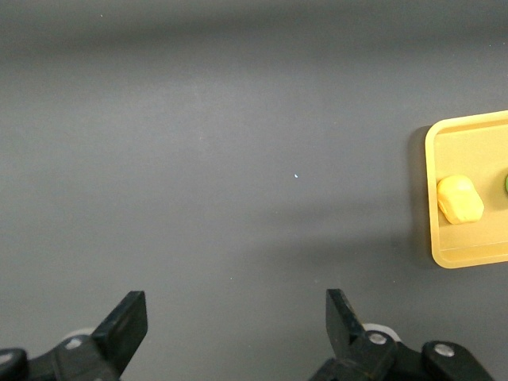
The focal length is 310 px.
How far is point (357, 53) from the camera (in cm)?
52.2
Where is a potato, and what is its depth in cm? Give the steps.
Pixel: (459, 199)
Opposite edges: (446, 177), (469, 222)
Size in pixels = sqrt((469 - 446)^2 + (222 - 177)^2) = 51 px
True size ≈ 8.4 cm
Distance = focal length * true size / size in pixels = 310 * 8.4 / 51 = 51.1 cm
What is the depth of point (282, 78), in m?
0.529
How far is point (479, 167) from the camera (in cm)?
54.7
